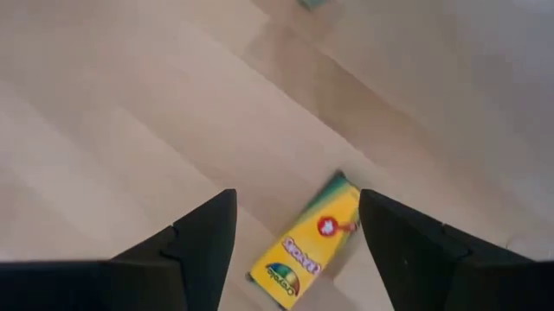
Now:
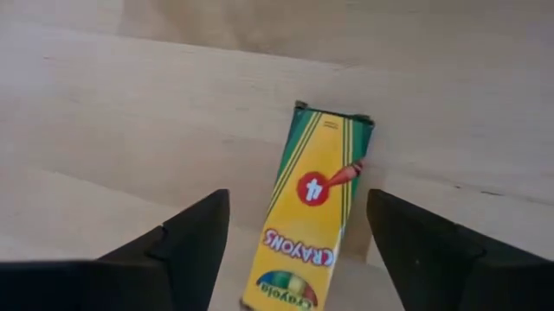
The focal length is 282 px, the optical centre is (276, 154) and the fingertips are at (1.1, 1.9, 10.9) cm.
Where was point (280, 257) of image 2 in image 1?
[289, 257]
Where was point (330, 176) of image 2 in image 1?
[340, 223]
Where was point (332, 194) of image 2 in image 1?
[337, 234]
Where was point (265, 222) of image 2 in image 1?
[288, 231]
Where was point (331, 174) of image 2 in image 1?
[341, 222]
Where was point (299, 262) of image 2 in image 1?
[299, 265]
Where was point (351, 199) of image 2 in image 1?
[344, 243]
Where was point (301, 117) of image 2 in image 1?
[338, 181]
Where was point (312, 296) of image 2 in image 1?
[297, 288]
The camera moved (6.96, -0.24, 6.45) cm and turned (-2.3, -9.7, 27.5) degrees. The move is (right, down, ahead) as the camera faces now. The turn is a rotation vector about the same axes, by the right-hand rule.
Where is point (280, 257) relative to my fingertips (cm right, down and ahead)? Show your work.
In image 1: (289, 257)
Lens distortion: small
With the camera's turn undone = (289, 257) rotated by (2.3, 9.7, -27.5) degrees = (380, 219)
Disparity in x = 380 - 280 = 100 px
Pixels from centre = 380 - 276 = 104 px
Depth = (focal length × move right - pixels from centre × move ahead) / disparity = (282 × 6.96 - 104 × 6.45) / 100 = (1962.72 - 670.8) / 100 = 1291.92 / 100 = 12.9 cm
Right of the camera = (x - centre x) × depth / focal length = (280 - 276) × 12.9 / 282 = 0.2 cm
Down from the camera = (y - centre y) × depth / focal length = (257 - 154) × 12.9 / 282 = 4.7 cm
Offset = (right, down, depth) - fingertips = (0.2, 4.7, 12.9) - (1.1, 1.9, 10.9) = (-0.9, 2.8, 2.0) cm
Would the fingertips close on that exact spot? no
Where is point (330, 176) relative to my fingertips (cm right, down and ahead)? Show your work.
In image 1: (340, 223)
Lens distortion: small
With the camera's turn undone = (340, 223) rotated by (2.3, 9.7, -27.5) degrees = (414, 165)
Disparity in x = 414 - 330 = 84 px
Pixels from centre = 414 - 276 = 138 px
Depth = (focal length × move right - pixels from centre × move ahead) / disparity = (282 × 6.96 - 138 × 6.45) / 84 = (1962.72 - 890.1) / 84 = 1072.62 / 84 = 12.8 cm
Right of the camera = (x - centre x) × depth / focal length = (330 - 276) × 12.8 / 282 = 2.5 cm
Down from the camera = (y - centre y) × depth / focal length = (176 - 154) × 12.8 / 282 = 1.0 cm
Offset = (right, down, depth) - fingertips = (2.5, 1.0, 12.8) - (1.1, 1.9, 10.9) = (1.4, -0.9, 1.9) cm
Would the fingertips close on that exact spot? no
